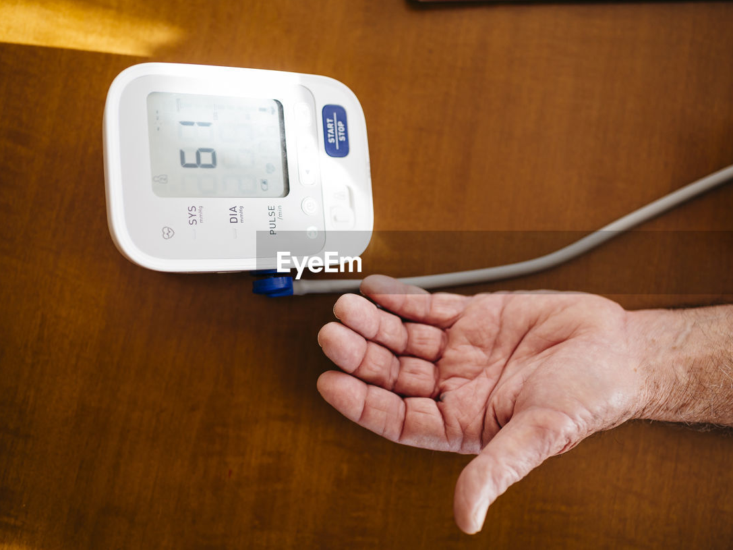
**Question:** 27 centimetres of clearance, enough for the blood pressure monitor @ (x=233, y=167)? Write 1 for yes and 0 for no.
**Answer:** 1

